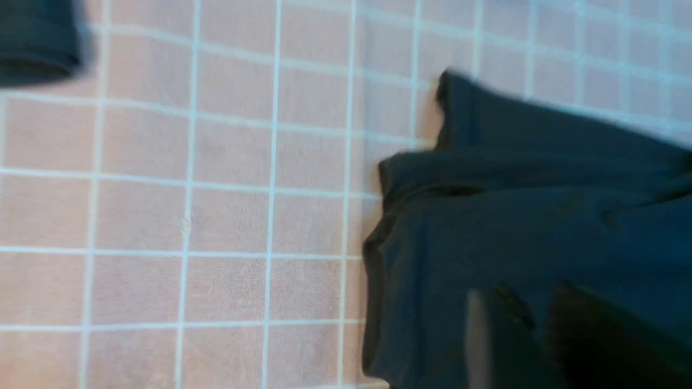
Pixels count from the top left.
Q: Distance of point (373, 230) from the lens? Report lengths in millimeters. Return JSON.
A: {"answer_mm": 287}
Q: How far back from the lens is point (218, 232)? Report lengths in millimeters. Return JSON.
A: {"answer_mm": 274}
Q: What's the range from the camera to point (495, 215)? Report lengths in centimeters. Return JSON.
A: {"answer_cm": 28.7}
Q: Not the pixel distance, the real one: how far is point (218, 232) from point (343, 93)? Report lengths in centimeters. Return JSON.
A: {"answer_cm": 11.2}
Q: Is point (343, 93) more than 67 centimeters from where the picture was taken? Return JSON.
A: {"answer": false}
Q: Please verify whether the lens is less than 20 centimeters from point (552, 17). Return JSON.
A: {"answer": false}
